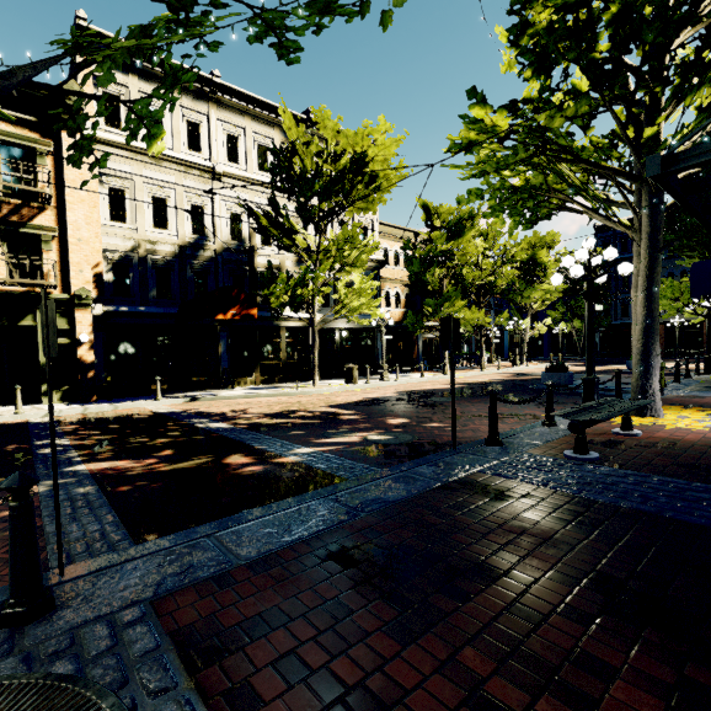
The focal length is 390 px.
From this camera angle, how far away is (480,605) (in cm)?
237

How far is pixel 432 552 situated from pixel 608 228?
49.8m

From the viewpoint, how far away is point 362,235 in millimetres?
24392

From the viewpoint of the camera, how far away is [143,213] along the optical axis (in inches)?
651

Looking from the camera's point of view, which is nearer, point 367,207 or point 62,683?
point 62,683

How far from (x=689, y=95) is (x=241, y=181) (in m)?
17.5

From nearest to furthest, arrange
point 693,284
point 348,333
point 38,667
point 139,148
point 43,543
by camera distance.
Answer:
1. point 38,667
2. point 43,543
3. point 693,284
4. point 139,148
5. point 348,333

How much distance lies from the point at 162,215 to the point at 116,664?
18.5 m

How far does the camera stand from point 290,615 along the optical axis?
233 cm

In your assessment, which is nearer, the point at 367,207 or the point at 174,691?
the point at 174,691

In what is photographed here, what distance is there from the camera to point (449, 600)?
7.94ft

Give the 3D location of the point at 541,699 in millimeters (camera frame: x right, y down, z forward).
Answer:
(830, 1533, 1719)

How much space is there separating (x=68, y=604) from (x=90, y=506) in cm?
241

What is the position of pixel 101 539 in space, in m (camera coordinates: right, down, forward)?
(-2.40, 1.74, 3.66)

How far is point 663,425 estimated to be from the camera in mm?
7384

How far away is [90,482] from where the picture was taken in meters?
5.39

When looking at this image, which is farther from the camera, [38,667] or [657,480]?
[657,480]

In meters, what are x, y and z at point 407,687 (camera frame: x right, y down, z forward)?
(0.24, 1.55, 1.80)

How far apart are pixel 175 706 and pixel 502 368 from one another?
2884 cm

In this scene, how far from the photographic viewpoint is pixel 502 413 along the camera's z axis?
988 centimetres

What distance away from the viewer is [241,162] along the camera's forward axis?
64.4ft

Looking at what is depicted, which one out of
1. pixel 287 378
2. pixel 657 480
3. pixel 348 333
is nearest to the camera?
pixel 657 480

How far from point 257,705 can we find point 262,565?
47.6 inches
